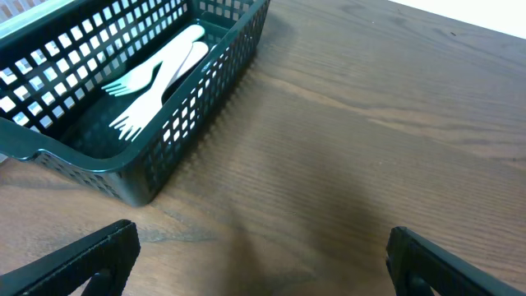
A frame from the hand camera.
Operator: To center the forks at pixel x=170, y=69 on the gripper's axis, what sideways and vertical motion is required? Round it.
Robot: 10 centimetres to the left; 3 centimetres up
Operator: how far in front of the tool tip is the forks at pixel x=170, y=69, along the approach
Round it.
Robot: about 22 centimetres
